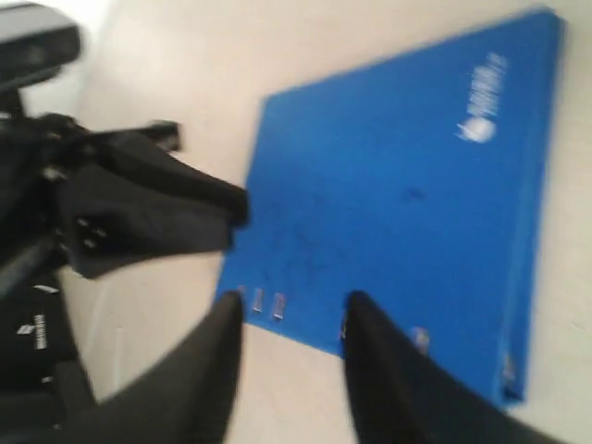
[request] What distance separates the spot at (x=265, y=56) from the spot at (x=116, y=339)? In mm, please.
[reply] Around 317 mm, point to point.
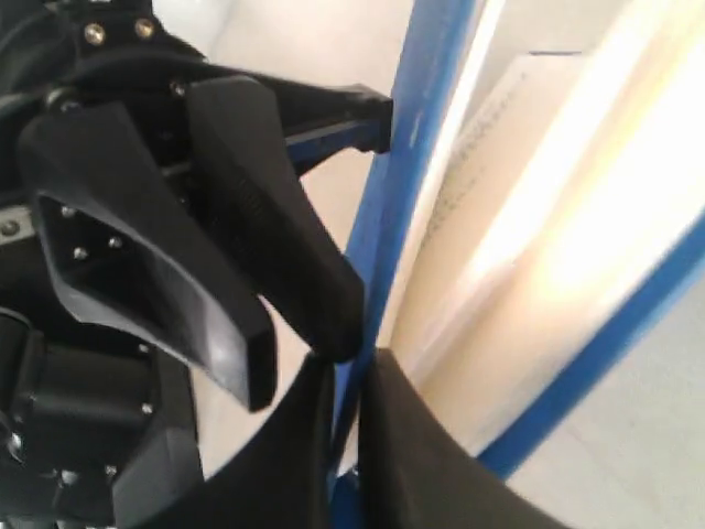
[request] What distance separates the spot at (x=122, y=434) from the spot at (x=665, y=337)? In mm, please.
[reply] Around 399 mm, point to point.
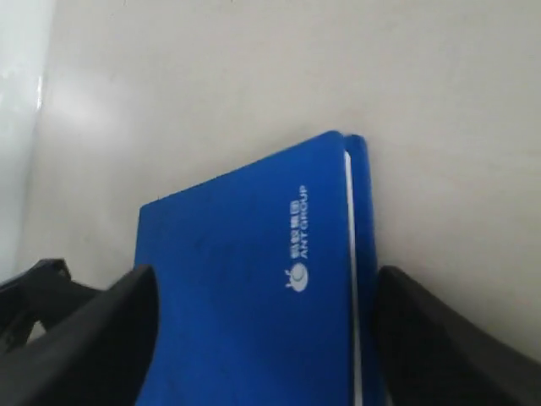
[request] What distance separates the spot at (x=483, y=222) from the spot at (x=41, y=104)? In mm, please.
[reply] Around 853 mm, point to point.
